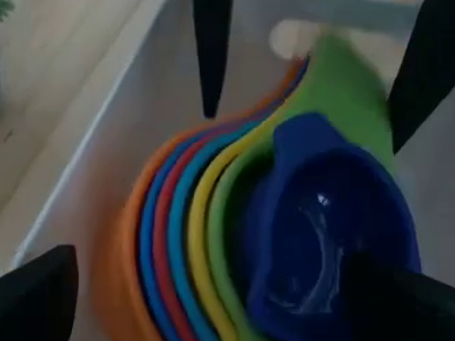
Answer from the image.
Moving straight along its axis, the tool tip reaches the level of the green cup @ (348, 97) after 3 centimetres.
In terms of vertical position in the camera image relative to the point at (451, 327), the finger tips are further up.
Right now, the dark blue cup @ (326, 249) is 3 centimetres from the gripper tips.
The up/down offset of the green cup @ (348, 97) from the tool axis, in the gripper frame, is 4 centimetres up.
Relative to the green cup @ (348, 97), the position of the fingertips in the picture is lower.
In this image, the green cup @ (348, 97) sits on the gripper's right.
